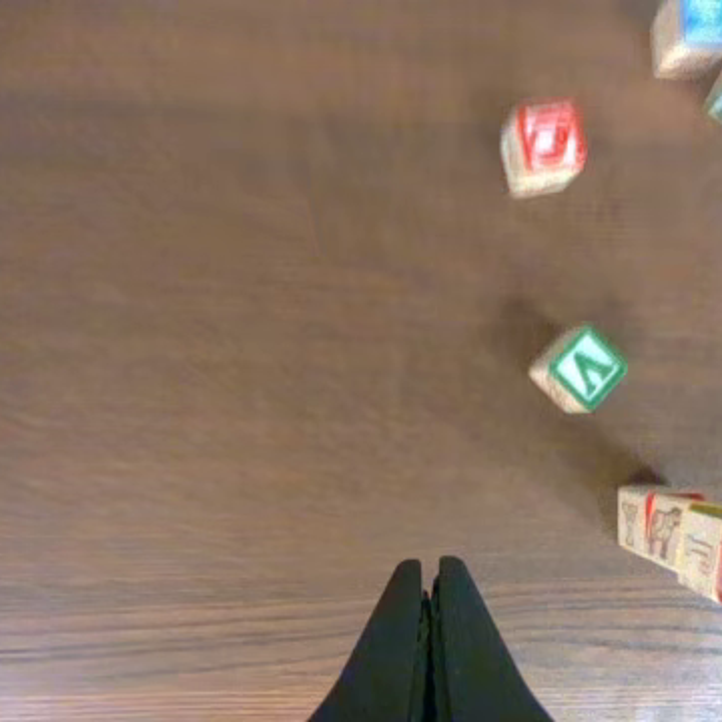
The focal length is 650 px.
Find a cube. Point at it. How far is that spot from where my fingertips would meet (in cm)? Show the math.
Where the fingertips would meet: pixel (431, 593), depth ≈ 9.5 cm
Cube: pixel (544, 143), depth ≈ 30.9 cm
Forward = object depth − fingertip depth = 30.9 − 9.5 = 21.4 cm
Right of the fingertips ≈ 5.2 cm
Down from the fingertips ≈ -13.8 cm
Distance = √(forward² + right² + down²) = √(21.4² + 5.2² + (-13.8)²) = 26.0 cm
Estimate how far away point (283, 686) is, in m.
0.301
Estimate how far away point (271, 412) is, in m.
0.311
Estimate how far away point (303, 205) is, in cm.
32.1
